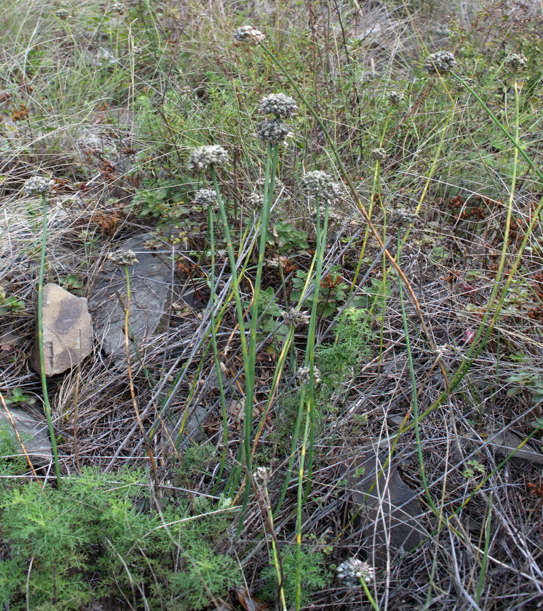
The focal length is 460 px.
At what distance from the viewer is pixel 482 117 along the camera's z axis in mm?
3457

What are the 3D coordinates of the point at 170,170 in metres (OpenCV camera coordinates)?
(-0.72, -0.96, 3.32)

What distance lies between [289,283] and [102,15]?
3720mm

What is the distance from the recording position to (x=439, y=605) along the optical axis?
5.38ft

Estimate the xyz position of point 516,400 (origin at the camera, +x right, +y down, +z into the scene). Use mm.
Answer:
(1133, 442, 2150)

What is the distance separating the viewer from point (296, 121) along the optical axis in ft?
9.69

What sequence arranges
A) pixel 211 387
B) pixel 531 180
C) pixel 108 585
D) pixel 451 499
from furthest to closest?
1. pixel 531 180
2. pixel 211 387
3. pixel 451 499
4. pixel 108 585

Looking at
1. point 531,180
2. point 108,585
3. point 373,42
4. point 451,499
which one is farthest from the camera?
point 373,42

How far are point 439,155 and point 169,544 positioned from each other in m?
2.97

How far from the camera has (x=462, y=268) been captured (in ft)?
9.00

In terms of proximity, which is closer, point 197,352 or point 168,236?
point 197,352

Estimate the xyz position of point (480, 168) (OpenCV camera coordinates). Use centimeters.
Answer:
(140, -92, 312)

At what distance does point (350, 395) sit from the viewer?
2211 mm

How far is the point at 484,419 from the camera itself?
82.4 inches

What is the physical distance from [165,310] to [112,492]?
1243 millimetres

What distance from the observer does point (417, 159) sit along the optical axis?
3217 mm

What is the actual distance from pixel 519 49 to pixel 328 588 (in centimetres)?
399

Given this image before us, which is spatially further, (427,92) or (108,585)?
(427,92)

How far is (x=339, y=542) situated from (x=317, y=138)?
2.56m

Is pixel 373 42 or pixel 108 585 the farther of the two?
pixel 373 42

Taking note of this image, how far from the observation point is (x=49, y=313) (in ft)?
8.44

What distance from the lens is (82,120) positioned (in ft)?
11.4

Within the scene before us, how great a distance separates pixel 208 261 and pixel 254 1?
3.09m
